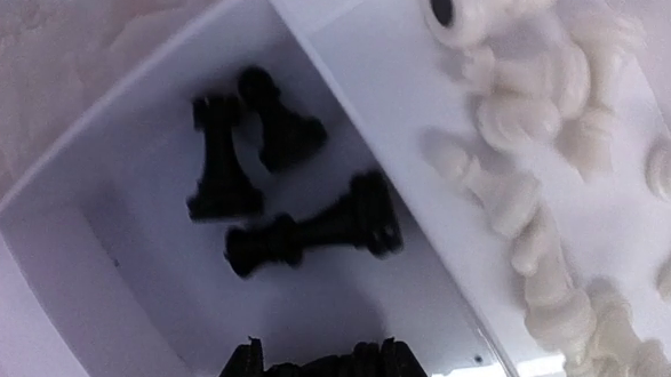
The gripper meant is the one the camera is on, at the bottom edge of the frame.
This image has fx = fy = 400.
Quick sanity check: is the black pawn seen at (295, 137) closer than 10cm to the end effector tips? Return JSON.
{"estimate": true}

